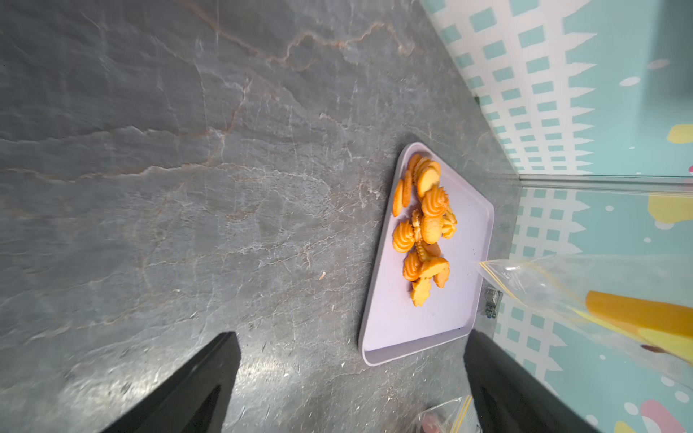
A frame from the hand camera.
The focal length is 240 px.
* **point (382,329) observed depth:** 13 inches
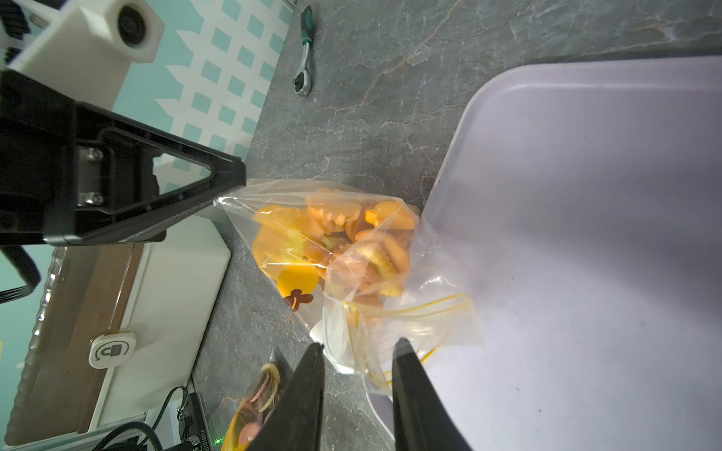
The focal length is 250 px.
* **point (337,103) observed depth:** 13 inches
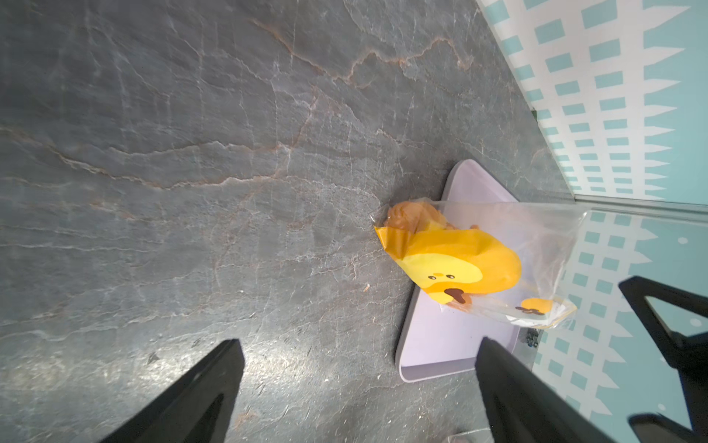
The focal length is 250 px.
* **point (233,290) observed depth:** 7 inches
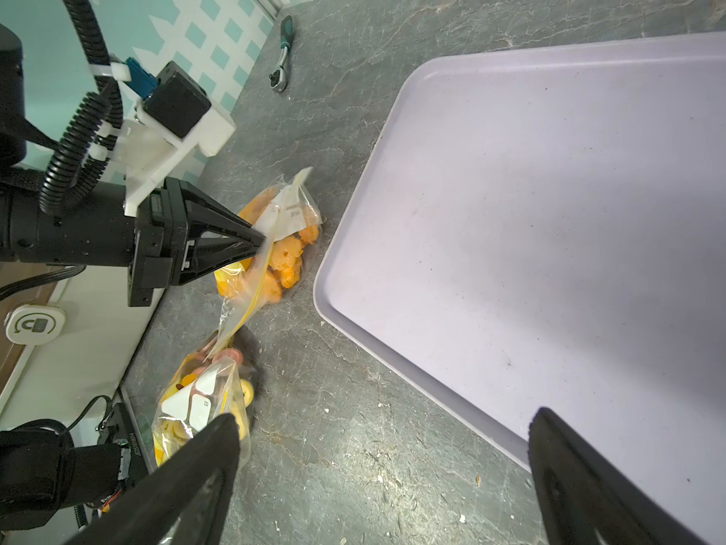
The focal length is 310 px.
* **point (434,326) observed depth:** 10 inches
